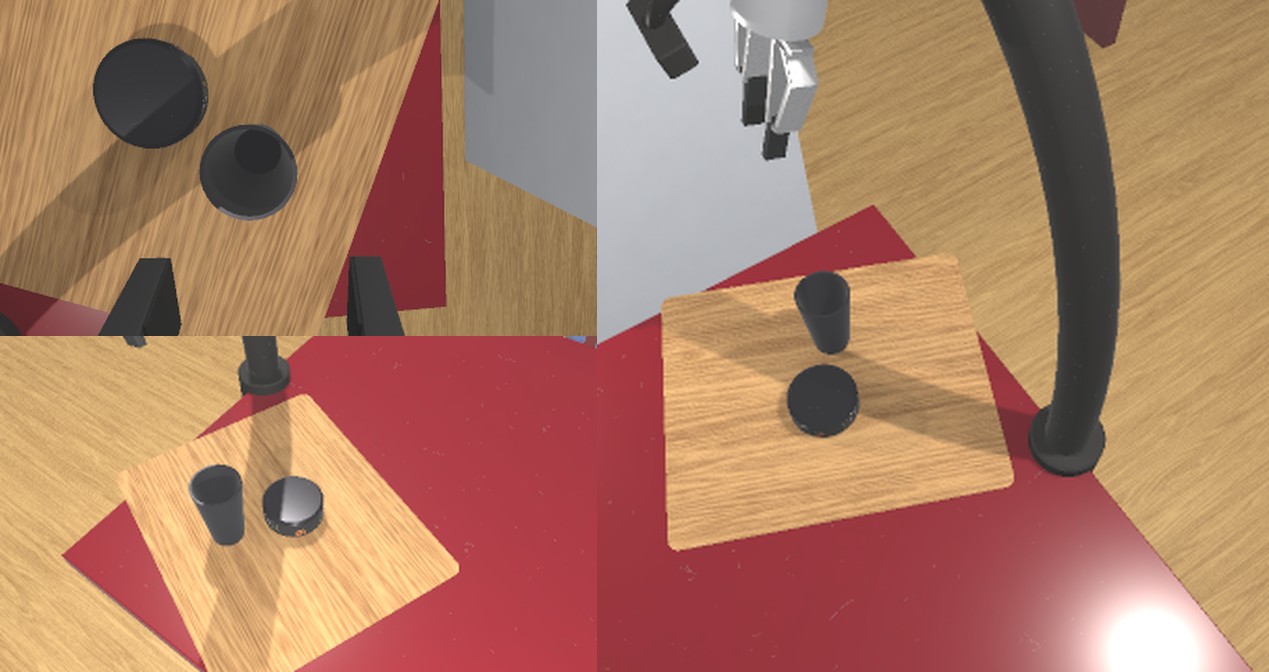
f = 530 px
Give the depth of the can at (x=150, y=93) relative to the camera. Use mm. No need to be exact.
=> 421
Camera-to-cup at (x=248, y=173) range in mm? No need to be exact.
=> 463
Give an estimate of the distance between point (x=587, y=127) and the cup at (x=248, y=173). Use mm. No need to be exact.
=> 512
At what distance from the camera does point (x=61, y=264) appear in mm? No need to be exact.
=> 481
Is it point (x=455, y=63) or point (x=587, y=127) that's farther from the camera?
=> point (x=455, y=63)
